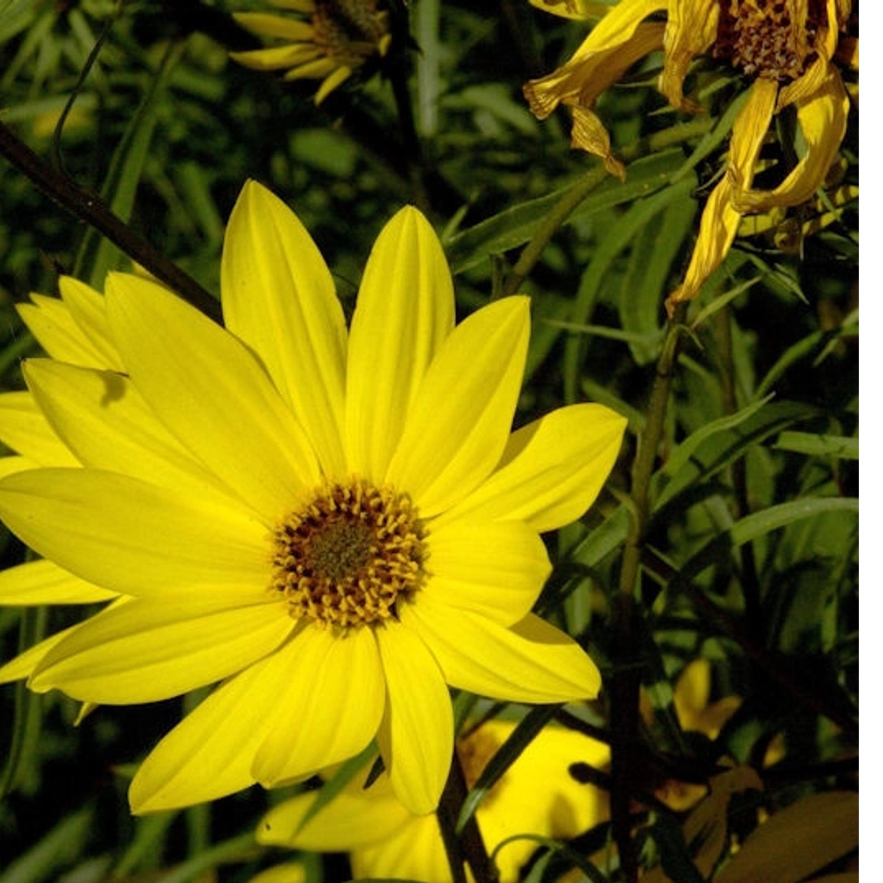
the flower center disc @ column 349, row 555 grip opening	0.7 inches
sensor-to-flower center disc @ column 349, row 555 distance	9.0 inches
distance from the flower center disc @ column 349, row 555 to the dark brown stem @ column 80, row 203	1.8 inches
